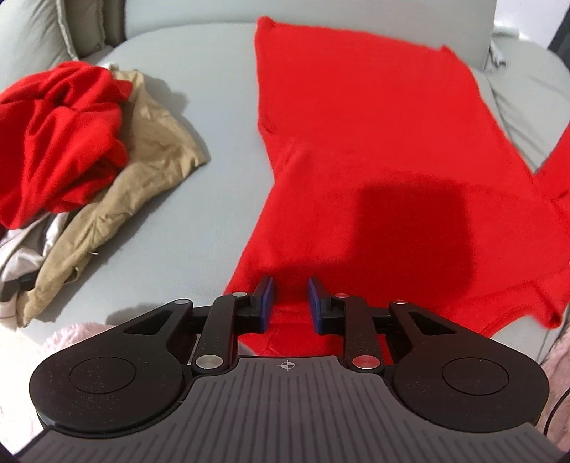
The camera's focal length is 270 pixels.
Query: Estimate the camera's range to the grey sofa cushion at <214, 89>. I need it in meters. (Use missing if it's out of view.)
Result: 0.303m
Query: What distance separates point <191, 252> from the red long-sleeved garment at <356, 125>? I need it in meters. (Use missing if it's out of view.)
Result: 0.211m
